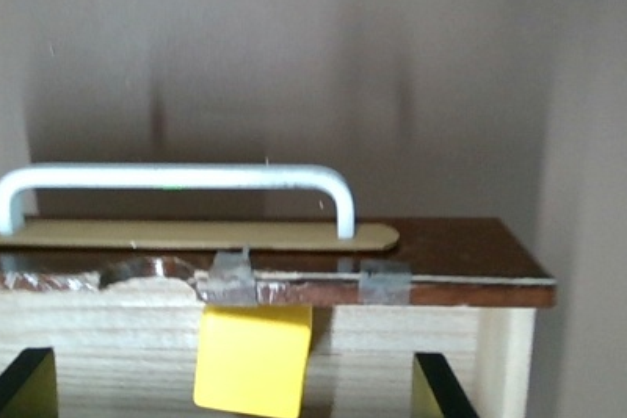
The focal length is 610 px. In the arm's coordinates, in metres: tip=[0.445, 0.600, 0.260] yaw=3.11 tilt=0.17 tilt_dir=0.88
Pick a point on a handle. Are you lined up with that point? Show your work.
Handle: at (41, 176)
Where the gripper would land: (301, 135)
Offset right in the image ≈ -0.111 m
Offset up in the image ≈ 0.017 m, after correcting for the viewing angle (in raw pixels, the point is below the landing spot)
Image right, in the arm's axes = (cos(yaw), sin(yaw)) = (cos(3.11), sin(3.11)) = (-1.000, 0.032)
Image up, in the arm's axes = (-sin(yaw), cos(yaw)) = (-0.032, -1.000)
Move = offset right * image right + offset up * image up = -0.111 * (-1.000, 0.032) + 0.017 * (-0.032, -1.000) = (0.110, -0.021) m
Target = tip + move = (0.445, 0.600) + (0.110, -0.021) = (0.555, 0.579) m
Length of the move = sqrt(0.110^2 + (-0.021)^2) = 0.112 m
Lined up (within 0.02 m)? 0.112 >= 0.02, so no
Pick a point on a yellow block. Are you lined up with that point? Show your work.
Yellow block: at (253, 348)
Where the gripper would land: (301, 135)
Offset right in the image ≈ -0.011 m
Offset up in the image ≈ -0.057 m
Image right, in the arm's axes = (cos(yaw), sin(yaw)) = (cos(3.11), sin(3.11)) = (-1.000, 0.032)
Image up, in the arm's axes = (-sin(yaw), cos(yaw)) = (-0.032, -1.000)
Move = offset right * image right + offset up * image up = -0.011 * (-1.000, 0.032) + (-0.057) * (-0.032, -1.000) = (0.013, 0.057) m
Target = tip + move = (0.445, 0.600) + (0.013, 0.057) = (0.458, 0.657) m
Length of the move = sqrt(0.013^2 + 0.057^2) = 0.058 m
Lined up (within 0.02 m)? 0.058 >= 0.02, so no
